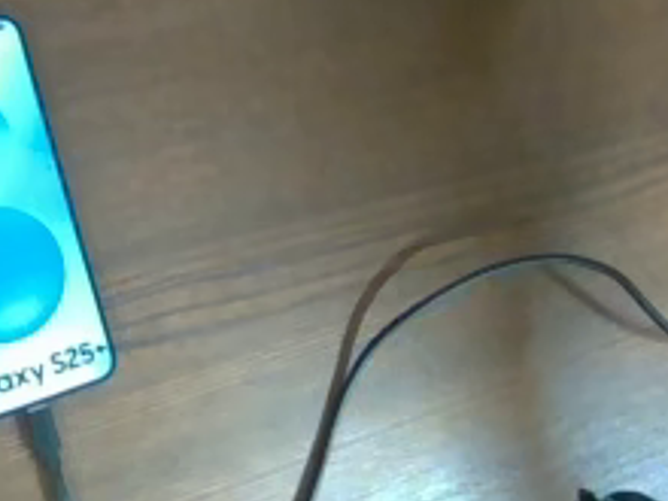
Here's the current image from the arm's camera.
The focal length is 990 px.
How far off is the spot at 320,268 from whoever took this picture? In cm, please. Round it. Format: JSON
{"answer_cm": 47}
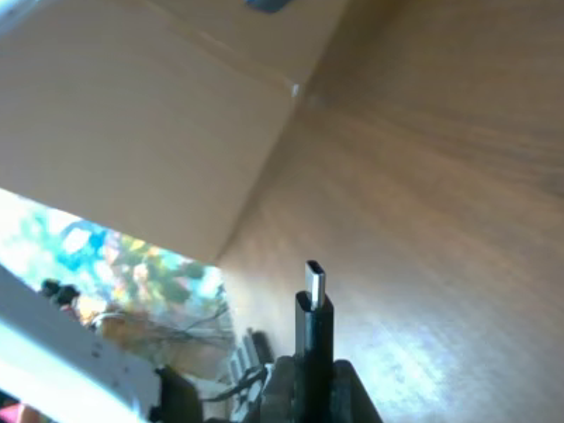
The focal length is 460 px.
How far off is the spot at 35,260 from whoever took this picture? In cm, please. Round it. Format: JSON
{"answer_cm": 234}
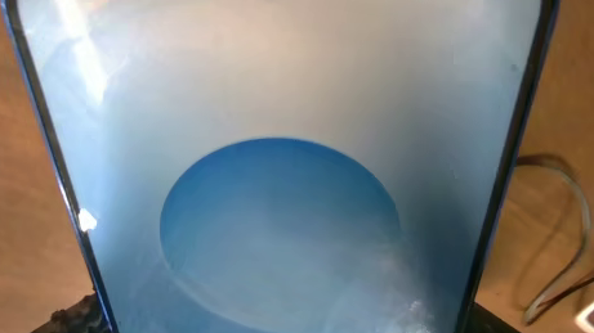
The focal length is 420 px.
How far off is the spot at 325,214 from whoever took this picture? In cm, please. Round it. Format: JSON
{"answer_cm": 7}
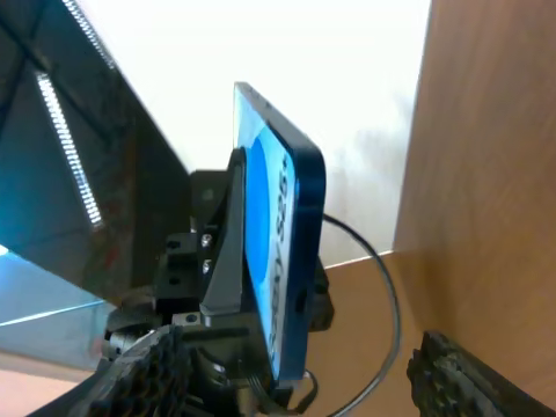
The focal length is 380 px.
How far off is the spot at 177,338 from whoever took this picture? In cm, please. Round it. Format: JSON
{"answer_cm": 9}
